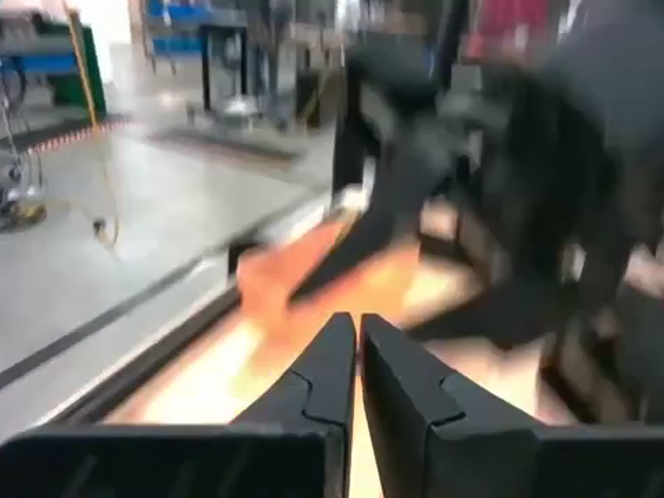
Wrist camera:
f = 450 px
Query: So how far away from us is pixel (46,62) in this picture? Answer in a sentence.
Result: The image puts pixel (46,62) at a depth of 3.60 m.
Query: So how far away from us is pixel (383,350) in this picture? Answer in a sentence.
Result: The image puts pixel (383,350) at a depth of 0.08 m.
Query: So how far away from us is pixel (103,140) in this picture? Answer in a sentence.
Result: The image puts pixel (103,140) at a depth of 3.74 m.
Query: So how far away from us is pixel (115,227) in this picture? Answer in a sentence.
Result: The image puts pixel (115,227) at a depth of 2.43 m.
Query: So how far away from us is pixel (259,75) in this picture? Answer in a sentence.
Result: The image puts pixel (259,75) at a depth of 4.59 m.
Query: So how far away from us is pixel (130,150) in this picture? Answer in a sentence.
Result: The image puts pixel (130,150) at a depth of 3.59 m.
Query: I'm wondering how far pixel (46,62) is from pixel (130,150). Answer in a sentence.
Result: The Euclidean distance from pixel (130,150) to pixel (46,62) measures 1.03 m.
